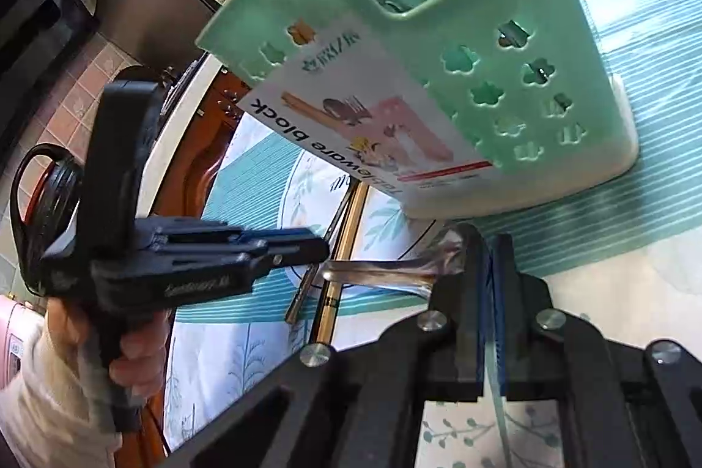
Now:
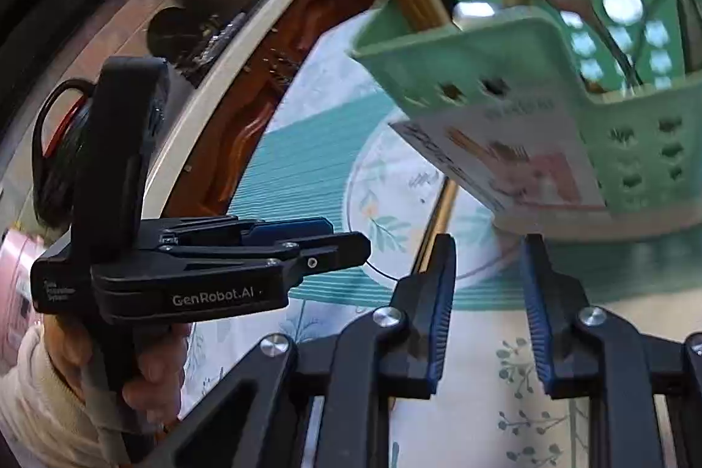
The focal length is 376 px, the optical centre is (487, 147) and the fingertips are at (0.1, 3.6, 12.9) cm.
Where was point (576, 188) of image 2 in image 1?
[441, 142]
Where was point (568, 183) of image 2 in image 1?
[428, 136]
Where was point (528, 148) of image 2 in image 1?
[362, 99]
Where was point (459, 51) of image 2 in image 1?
[258, 5]
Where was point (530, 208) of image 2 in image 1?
[418, 181]
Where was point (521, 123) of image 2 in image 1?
[340, 69]
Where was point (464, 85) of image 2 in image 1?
[279, 42]
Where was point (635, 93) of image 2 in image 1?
out of view
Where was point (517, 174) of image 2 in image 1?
[370, 136]
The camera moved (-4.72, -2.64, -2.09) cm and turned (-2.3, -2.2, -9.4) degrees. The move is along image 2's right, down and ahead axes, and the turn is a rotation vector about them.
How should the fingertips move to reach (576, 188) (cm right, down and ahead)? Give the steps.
Match in image 1: (441, 142)
Lens distortion: small
Without the rotation = (441, 142) rotated by (2.3, 2.2, 9.4) degrees = (458, 121)
Shift in x = 458 − 576 = -118 px
Pixels from centre = 458 − 487 = -29 px
Depth = (focal length × move right − pixels from centre × move ahead) / shift = (376 × (-4.72) − (-29) × (-2.09)) / (-118) = (-1774.72 − 60.61) / (-118) = -1835.33 / (-118) = 15.6 cm
Right of the camera = (x − centre x) × depth / focal length = (576 − 487) × 15.6 / 376 = 3.7 cm
Down from the camera = (y − centre y) × depth / focal length = (188 − 147) × 15.6 / 376 = 1.7 cm
Offset = (right, down, depth) − fingertips = (3.7, 1.7, 15.6) − (0.1, 3.6, 12.9) = (3.6, -1.9, 2.7) cm
Would the fingertips close on that exact spot? no
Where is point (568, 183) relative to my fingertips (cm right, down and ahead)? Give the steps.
Match in image 1: (428, 136)
Lens distortion: small
Without the rotation = (428, 136) rotated by (2.3, 2.2, 9.4) degrees = (446, 113)
Shift in x = 446 − 568 = -122 px
Pixels from centre = 446 − 487 = -41 px
Depth = (focal length × move right − pixels from centre × move ahead) / shift = (376 × (-4.72) − (-41) × (-2.09)) / (-122) = (-1774.72 − 85.69) / (-122) = -1860.41 / (-122) = 15.2 cm
Right of the camera = (x − centre x) × depth / focal length = (568 − 487) × 15.2 / 376 = 3.3 cm
Down from the camera = (y − centre y) × depth / focal length = (183 − 147) × 15.2 / 376 = 1.5 cm
Offset = (right, down, depth) − fingertips = (3.3, 1.5, 15.2) − (0.1, 3.6, 12.9) = (3.2, -2.1, 2.3) cm
Would the fingertips close on that exact spot? no
